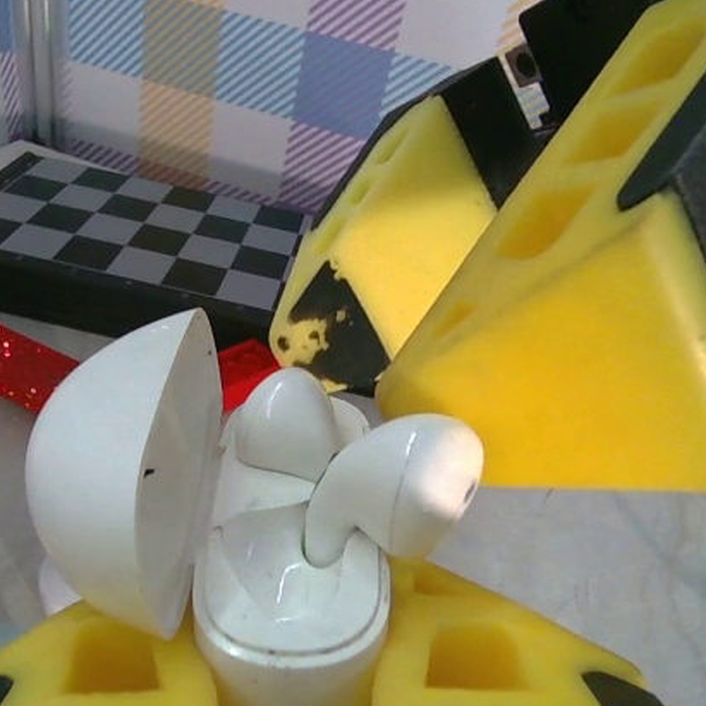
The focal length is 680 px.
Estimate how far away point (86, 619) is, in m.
0.07
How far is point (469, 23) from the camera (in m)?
0.59
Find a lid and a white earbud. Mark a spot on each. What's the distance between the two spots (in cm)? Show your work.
Lid: pixel (121, 466), depth ~ 6.0 cm
White earbud: pixel (404, 483), depth ~ 6.4 cm
Difference in the image plane ~ 2.6 cm
Depth difference = 6.4 - 6.0 = 0.4 cm
Total distance = sqrt(difference in the image plane**2 + depth difference**2) = sqrt(2.6**2 + 0.4**2) = 2.6 cm
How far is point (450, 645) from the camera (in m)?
0.07
